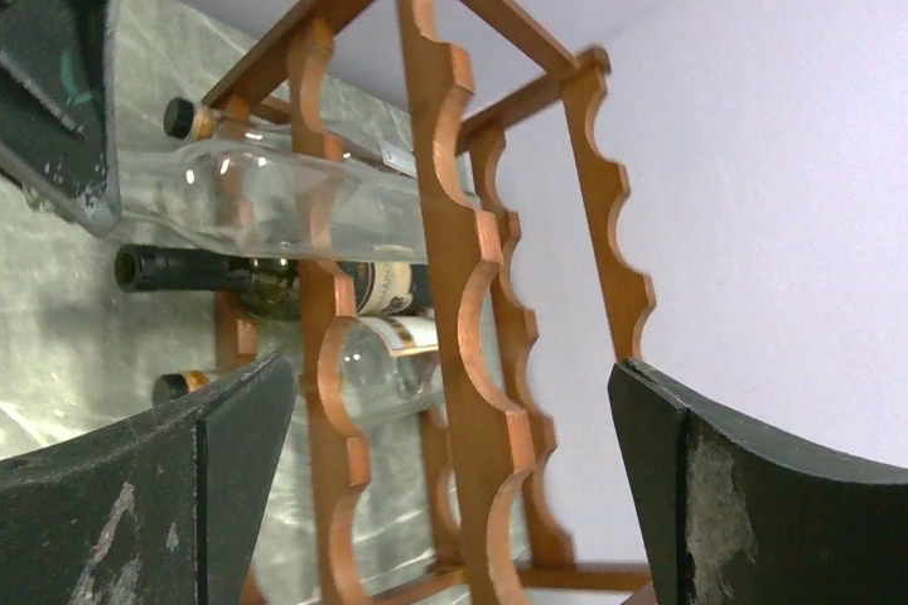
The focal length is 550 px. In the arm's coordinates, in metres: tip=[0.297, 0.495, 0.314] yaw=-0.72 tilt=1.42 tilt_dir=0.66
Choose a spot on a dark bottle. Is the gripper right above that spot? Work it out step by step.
Dark bottle: pixel (153, 267)
Going straight down, the gripper lands at: (70, 472)
Gap right in the image ≈ -0.012 m (measured in the arm's xy plane; from this camera angle, the point appears right of the landing spot)
Gap up in the image ≈ 0.108 m
Image right, in the arm's axes = (cos(yaw), sin(yaw)) = (cos(-0.72), sin(-0.72)) = (0.752, -0.659)
Image up, in the arm's axes = (-sin(yaw), cos(yaw)) = (0.659, 0.752)
Move = gap right × image right + gap up × image up = -0.012 × (0.752, -0.659) + 0.108 × (0.659, 0.752) = (0.062, 0.089) m
Goal = tip + move = (0.297, 0.495) + (0.062, 0.089) = (0.359, 0.584) m
Distance to move = √(0.062² + 0.089²) = 0.108 m
Lined up (within 0.02 m)? 0.108 ≥ 0.02, so no
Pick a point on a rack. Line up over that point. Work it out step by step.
Rack: pixel (497, 425)
Going straight down, the gripper lands at: (70, 472)
Gap right in the image ≈ 0.085 m
Gap up in the image ≈ 0.008 m
Image right, in the arm's axes = (cos(yaw), sin(yaw)) = (cos(-0.72), sin(-0.72)) = (0.752, -0.659)
Image up, in the arm's axes = (-sin(yaw), cos(yaw)) = (0.659, 0.752)
Move = gap right × image right + gap up × image up = 0.085 × (0.752, -0.659) + 0.008 × (0.659, 0.752) = (0.069, -0.050) m
Goal = tip + move = (0.297, 0.495) + (0.069, -0.050) = (0.366, 0.445) m
Distance to move = √(0.069² + (-0.050)²) = 0.085 m
Lined up before the move (within 0.02 m)? 0.085 ≥ 0.02, so no
